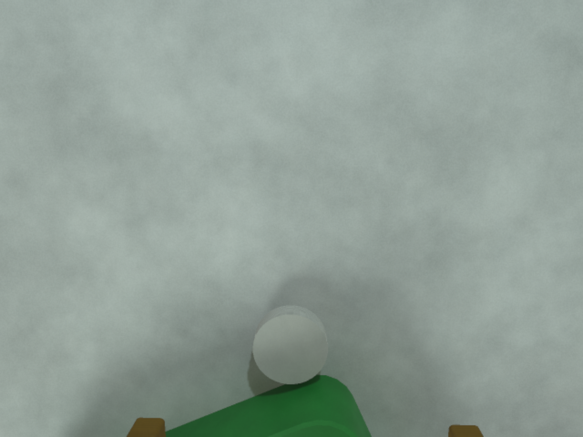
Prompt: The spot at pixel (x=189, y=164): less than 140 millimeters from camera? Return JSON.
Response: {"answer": false}

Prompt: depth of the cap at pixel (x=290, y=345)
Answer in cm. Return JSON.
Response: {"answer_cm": 28.4}

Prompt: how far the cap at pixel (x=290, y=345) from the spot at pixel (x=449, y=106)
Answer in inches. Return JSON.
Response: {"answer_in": 6.8}

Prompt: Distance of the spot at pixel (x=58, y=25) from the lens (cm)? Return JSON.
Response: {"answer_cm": 26.6}

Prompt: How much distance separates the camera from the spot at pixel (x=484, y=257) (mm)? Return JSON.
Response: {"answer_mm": 287}

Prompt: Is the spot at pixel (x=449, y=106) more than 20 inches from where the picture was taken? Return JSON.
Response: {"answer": false}

